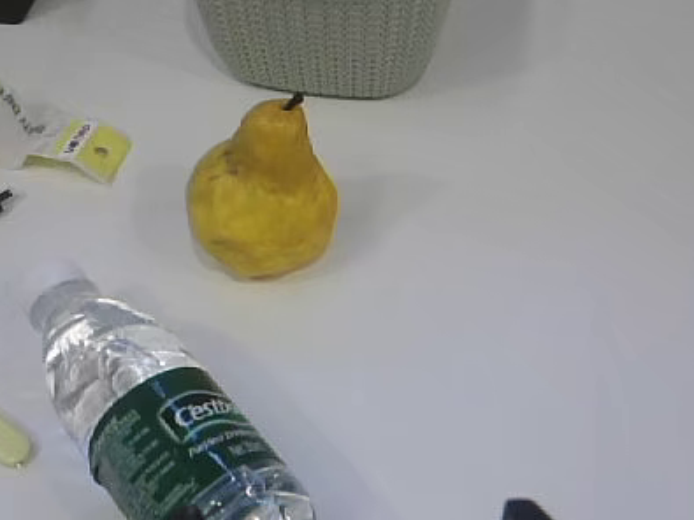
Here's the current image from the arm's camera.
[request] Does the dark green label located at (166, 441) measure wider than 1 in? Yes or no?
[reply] yes
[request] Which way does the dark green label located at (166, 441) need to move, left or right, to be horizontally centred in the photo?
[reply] right
